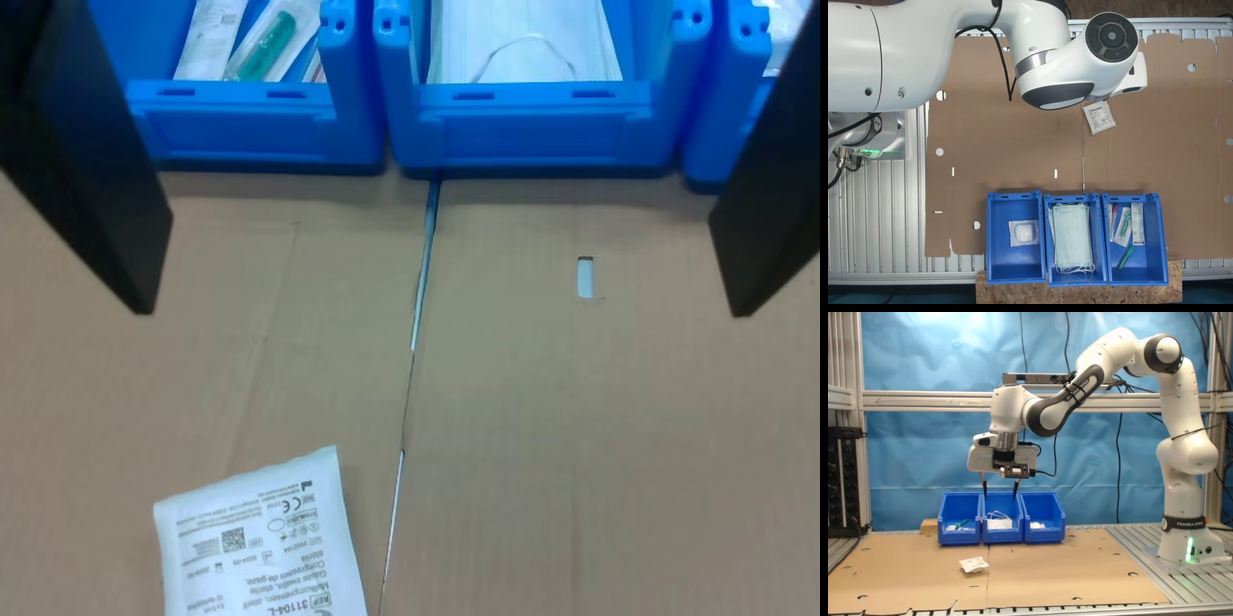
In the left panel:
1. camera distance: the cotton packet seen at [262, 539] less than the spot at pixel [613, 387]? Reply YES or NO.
YES
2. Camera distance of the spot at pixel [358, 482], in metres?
0.34
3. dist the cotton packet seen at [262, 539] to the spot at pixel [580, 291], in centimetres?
20
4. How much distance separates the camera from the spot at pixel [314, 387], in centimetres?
37
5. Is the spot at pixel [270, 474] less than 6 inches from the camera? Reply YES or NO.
NO
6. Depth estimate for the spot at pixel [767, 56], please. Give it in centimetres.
34
